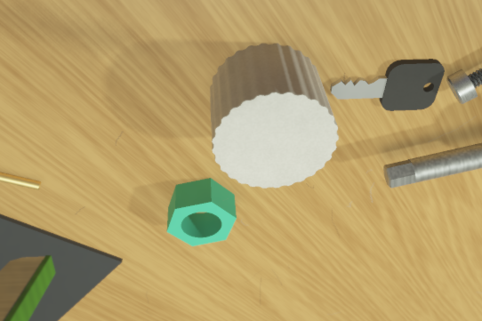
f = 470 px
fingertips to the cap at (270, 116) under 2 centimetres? no
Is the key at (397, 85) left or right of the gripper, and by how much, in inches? 1.6 inches to the right.
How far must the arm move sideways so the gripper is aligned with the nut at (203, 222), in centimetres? For the nut at (203, 222): 3.2 centimetres to the left.
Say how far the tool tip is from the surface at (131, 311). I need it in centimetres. The surface at (131, 311) is 18.7 centimetres away.
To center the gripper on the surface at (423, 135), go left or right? Right.
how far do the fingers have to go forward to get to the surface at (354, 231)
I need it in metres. 0.107 metres in the pointing direction.
